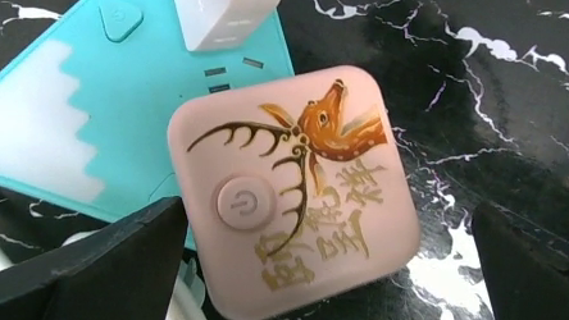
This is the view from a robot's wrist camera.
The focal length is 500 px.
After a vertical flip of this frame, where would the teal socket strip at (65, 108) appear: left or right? left
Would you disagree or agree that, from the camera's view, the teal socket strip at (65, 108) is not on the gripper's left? disagree
